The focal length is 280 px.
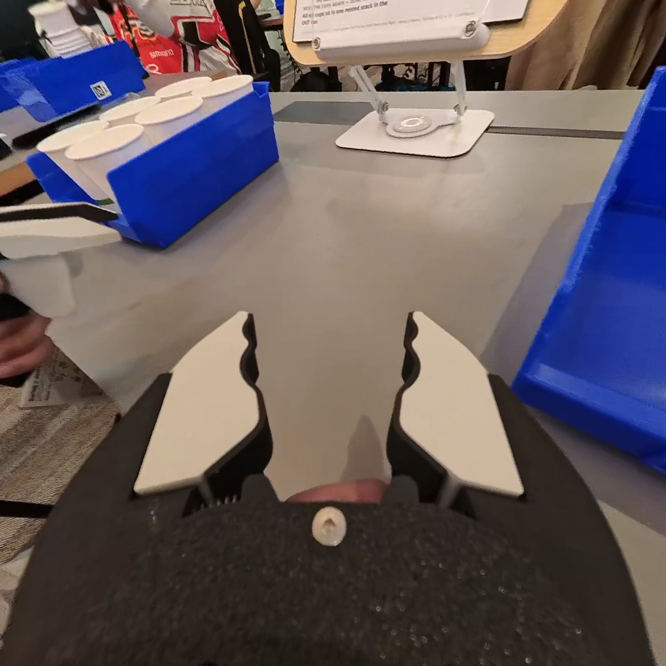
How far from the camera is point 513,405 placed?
0.078m

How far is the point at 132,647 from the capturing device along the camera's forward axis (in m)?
0.037

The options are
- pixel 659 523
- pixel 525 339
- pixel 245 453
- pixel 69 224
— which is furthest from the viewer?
pixel 525 339

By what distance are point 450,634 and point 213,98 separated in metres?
0.525

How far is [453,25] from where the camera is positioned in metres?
0.288

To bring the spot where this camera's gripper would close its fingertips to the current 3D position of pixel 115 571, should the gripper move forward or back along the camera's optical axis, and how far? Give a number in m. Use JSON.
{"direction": "back", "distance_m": 0.097}

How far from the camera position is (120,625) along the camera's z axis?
0.039 m

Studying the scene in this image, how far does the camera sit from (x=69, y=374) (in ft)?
2.063

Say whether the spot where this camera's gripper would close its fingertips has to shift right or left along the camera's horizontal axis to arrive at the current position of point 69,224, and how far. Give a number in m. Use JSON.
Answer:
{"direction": "left", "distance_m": 0.159}

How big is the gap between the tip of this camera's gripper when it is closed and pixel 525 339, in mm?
166

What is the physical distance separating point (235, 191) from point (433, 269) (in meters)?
0.337

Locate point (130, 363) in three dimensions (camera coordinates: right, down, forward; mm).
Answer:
(-192, 29, 265)

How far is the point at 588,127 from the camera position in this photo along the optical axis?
1.271 feet

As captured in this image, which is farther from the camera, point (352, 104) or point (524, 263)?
point (352, 104)

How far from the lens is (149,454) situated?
0.064 meters

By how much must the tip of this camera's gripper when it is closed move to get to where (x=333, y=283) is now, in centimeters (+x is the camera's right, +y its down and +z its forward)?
(0.1, -4.1, 14.3)

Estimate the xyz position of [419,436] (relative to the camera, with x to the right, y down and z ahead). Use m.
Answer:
(0.022, 0.026, 0.070)

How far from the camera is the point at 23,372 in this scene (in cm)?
21.4

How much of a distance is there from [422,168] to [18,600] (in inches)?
18.92

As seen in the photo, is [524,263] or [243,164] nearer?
[524,263]

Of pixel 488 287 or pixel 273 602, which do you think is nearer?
pixel 273 602

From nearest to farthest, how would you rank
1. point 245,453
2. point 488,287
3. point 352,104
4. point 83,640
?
point 83,640 < point 245,453 < point 488,287 < point 352,104

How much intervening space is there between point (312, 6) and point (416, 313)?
484mm

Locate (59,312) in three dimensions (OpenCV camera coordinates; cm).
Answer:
(-18.0, -1.4, 18.5)

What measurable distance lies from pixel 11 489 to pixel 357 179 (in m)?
1.515

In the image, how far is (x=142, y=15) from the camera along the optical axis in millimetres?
865

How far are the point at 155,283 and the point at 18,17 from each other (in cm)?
415.0
